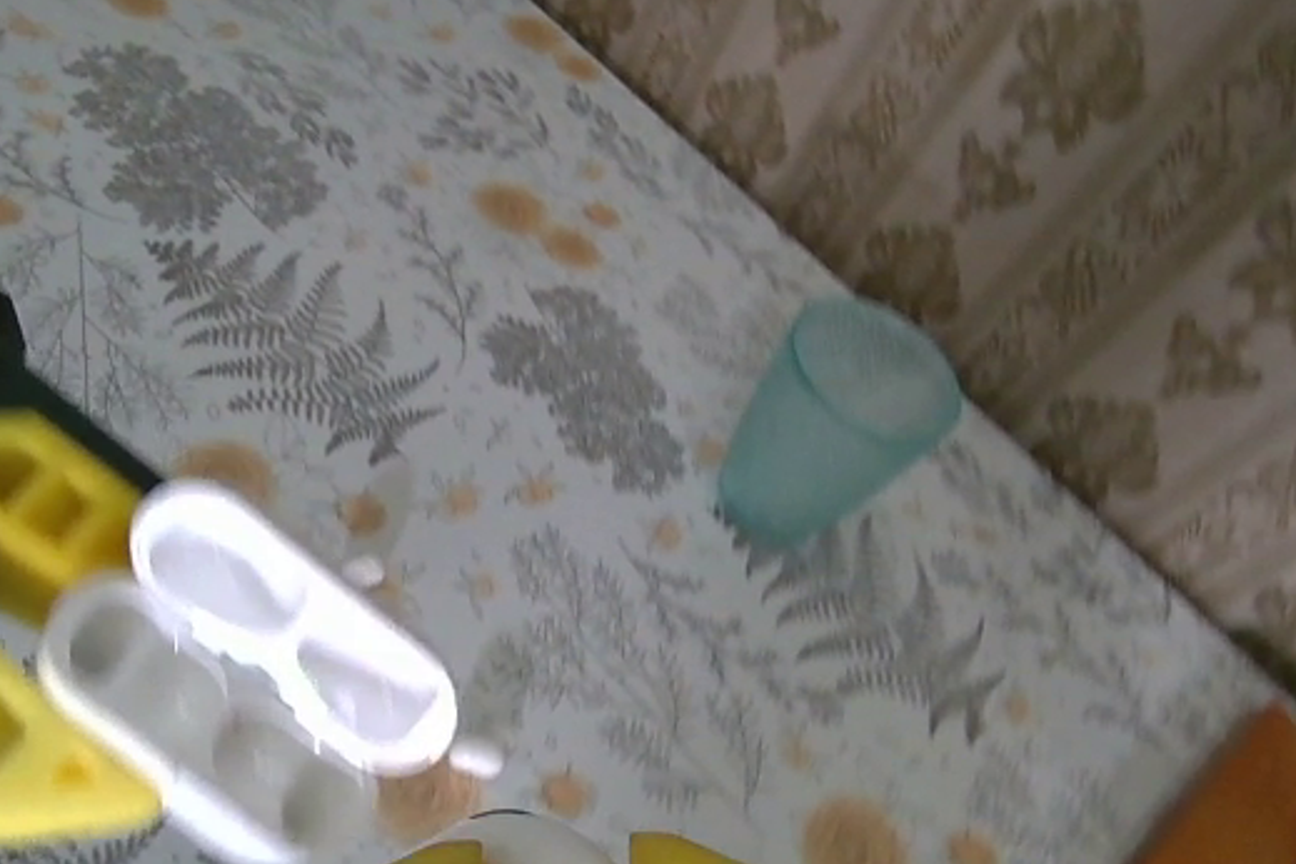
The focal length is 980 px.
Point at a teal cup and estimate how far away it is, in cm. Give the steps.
Position in the image: (857, 395)
Edges: (774, 542), (905, 321)
Span in the image = sqrt((905 - 774)^2 + (542 - 321)^2) = 257 px
Real span: about 11.1 cm
Depth = focal length * real span / span in the image = 980 * 11.1 / 257 = 42.3 cm
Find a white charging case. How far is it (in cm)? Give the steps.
Position in the image: (228, 667)
Edges: (114, 577), (369, 794)
Span in the image = sqrt((369 - 114)^2 + (794 - 577)^2) = 335 px
Real span: about 5.4 cm
Depth = focal length * real span / span in the image = 980 * 5.4 / 335 = 15.8 cm
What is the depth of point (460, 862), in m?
0.08
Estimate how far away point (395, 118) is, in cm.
55.1
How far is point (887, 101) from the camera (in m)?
0.54
